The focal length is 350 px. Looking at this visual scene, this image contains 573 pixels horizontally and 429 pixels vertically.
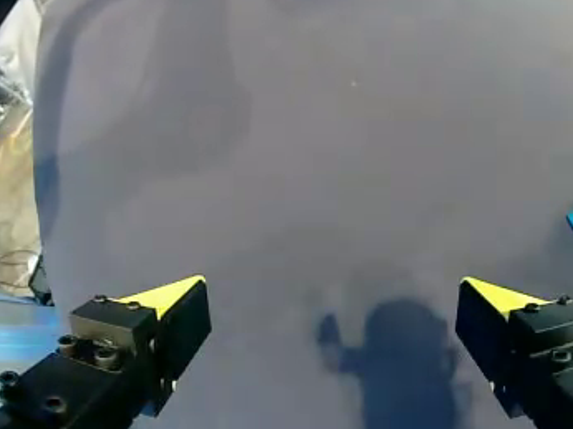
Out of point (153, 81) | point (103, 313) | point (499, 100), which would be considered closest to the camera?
point (103, 313)

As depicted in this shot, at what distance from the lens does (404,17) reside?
1.267 ft

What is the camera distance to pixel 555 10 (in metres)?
0.328

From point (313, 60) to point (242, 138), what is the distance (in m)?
0.133

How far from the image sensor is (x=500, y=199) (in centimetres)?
31.5

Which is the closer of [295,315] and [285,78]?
[295,315]

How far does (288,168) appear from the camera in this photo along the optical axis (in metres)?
0.383

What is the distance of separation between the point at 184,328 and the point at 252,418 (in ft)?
0.999

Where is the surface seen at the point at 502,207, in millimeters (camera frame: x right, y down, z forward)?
(223, 0, 313)

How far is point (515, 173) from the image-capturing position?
31.5 cm

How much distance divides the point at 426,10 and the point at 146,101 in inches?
16.35

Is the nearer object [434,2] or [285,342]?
[285,342]

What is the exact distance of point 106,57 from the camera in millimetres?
514

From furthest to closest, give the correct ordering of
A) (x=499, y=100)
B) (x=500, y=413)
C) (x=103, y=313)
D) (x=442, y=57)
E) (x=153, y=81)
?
(x=153, y=81) → (x=442, y=57) → (x=499, y=100) → (x=500, y=413) → (x=103, y=313)

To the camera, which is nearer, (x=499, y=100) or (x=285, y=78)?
(x=499, y=100)

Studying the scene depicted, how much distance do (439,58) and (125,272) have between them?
0.476m

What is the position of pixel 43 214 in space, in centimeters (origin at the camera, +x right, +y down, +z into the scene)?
(-40.1, 1.9, 47.4)

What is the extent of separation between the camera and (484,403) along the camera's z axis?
279 millimetres

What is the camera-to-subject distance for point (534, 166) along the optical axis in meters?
0.310

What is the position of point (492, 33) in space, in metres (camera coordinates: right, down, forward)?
(0.265, -0.229, 0.349)

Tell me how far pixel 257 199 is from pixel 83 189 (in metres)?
0.282

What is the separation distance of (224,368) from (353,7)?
1.577ft

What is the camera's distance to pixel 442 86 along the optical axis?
1.164 ft
